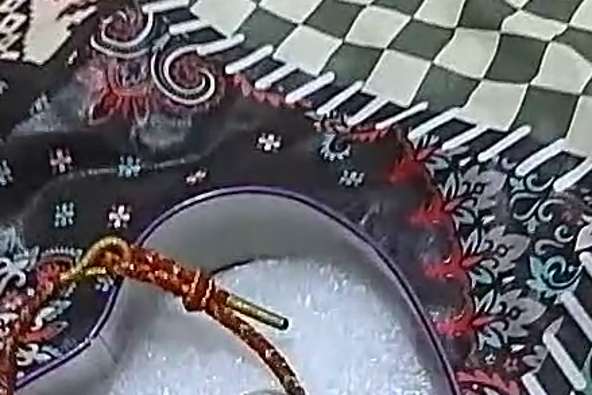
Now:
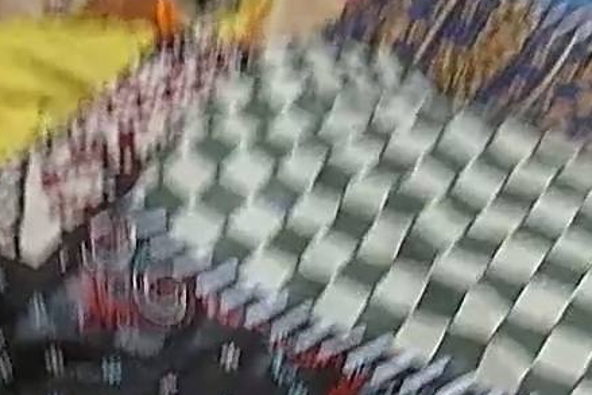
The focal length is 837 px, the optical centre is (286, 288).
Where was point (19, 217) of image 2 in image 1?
[24, 27]
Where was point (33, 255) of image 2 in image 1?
[37, 56]
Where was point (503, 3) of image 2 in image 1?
out of view
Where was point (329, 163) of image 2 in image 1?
out of view
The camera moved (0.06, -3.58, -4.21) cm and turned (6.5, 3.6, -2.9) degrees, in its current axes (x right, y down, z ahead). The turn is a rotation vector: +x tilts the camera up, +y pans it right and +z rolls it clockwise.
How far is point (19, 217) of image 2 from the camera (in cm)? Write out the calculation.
Match in image 1: (24, 27)
Lens distortion: too large to triangulate
Depth by eye ~ 30.8 cm
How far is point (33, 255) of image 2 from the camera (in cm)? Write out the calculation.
Match in image 1: (37, 56)
Lens distortion: too large to triangulate
Depth by eye ~ 28.8 cm
